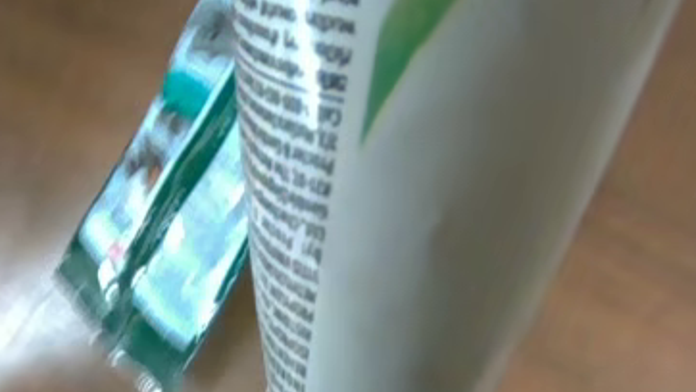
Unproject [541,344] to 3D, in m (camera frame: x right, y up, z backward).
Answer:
(0.098, -0.076, -0.316)

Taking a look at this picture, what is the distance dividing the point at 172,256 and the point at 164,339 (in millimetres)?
50

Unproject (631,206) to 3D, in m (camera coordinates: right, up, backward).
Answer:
(0.140, -0.005, -0.309)

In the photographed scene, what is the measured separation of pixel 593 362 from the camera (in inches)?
12.06

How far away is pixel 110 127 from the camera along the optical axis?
0.44 meters

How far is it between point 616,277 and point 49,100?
402 millimetres

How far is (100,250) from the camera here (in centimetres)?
40.8

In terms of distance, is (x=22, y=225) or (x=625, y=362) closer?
(x=625, y=362)

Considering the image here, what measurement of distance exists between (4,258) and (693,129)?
1.505 ft

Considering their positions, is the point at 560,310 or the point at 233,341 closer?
the point at 560,310

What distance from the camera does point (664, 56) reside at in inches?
12.29

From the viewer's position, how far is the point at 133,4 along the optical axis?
443 mm

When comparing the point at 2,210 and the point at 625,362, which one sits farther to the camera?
the point at 2,210

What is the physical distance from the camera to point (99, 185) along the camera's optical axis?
1.427ft

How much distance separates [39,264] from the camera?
1.466ft

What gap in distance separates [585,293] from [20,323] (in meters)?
0.38

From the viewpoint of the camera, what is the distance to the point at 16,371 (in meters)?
0.44

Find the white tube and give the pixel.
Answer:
(427, 143)
